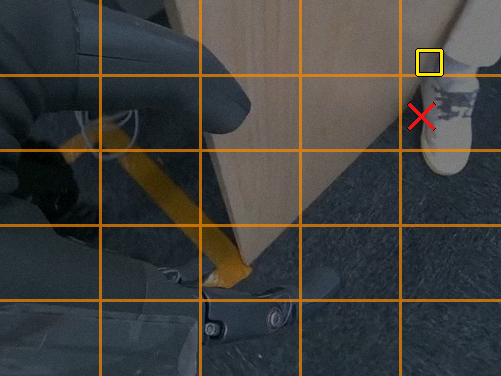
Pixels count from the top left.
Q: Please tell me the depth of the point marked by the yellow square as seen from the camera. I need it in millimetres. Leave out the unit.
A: 734
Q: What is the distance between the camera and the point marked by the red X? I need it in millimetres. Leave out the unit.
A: 881
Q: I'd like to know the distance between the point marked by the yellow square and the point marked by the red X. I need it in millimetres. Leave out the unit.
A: 179
